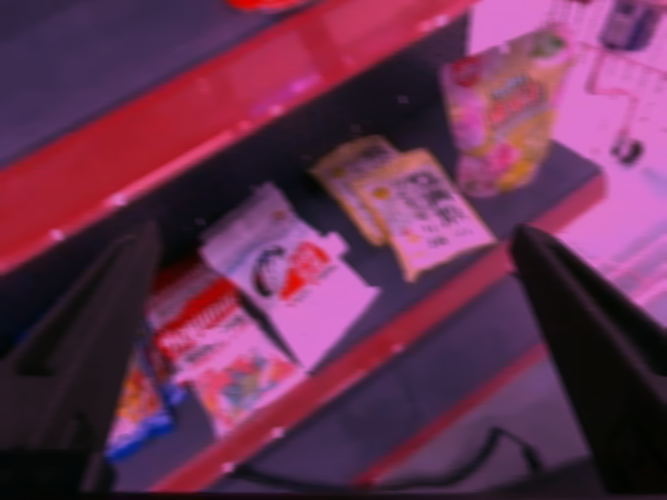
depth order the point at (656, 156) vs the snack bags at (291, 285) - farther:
The point at (656, 156)
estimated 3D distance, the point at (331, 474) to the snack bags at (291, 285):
46.8 centimeters
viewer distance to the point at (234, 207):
70.0 centimeters
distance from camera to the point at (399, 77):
73.0 centimeters
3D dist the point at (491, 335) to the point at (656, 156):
72.6 centimeters
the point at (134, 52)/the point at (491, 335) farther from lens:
The point at (491, 335)
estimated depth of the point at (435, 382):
93.2 centimeters
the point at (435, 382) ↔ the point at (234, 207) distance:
54.1 centimeters
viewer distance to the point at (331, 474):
85.6 centimeters
